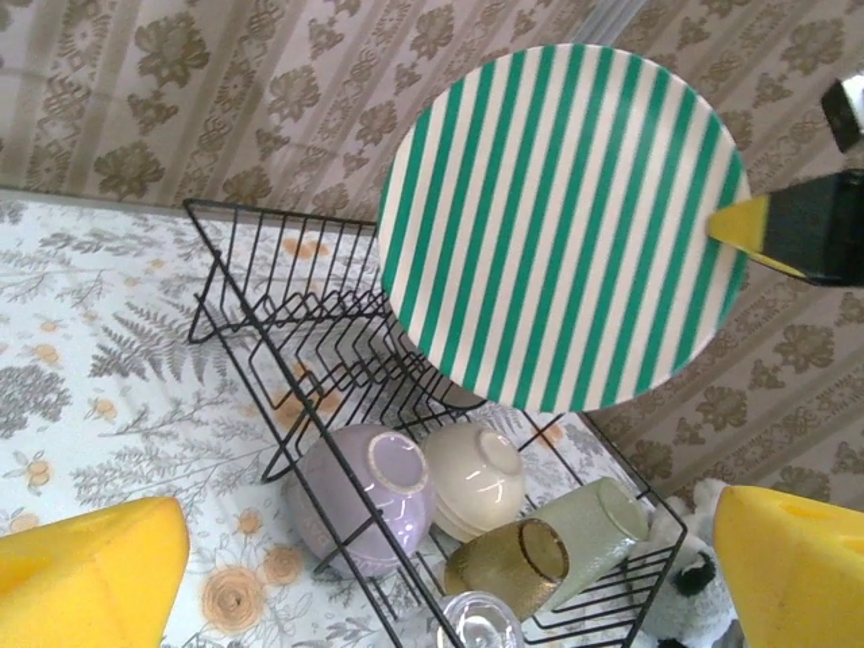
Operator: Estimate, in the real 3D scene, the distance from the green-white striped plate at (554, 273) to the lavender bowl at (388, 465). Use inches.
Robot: ~7.1 in
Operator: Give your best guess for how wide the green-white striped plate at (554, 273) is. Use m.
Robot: Best guess: 0.219 m.
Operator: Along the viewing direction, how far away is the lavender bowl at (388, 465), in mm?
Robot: Its depth is about 377 mm.
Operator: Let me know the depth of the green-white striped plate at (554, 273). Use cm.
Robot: The camera is 36.4 cm from the green-white striped plate at (554, 273).
